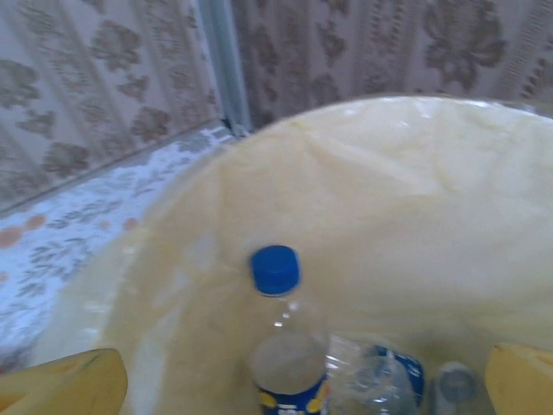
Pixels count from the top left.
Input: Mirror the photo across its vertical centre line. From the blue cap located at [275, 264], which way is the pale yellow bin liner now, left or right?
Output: Left
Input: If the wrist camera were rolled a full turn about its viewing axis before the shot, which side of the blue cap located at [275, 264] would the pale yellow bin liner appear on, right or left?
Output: Right
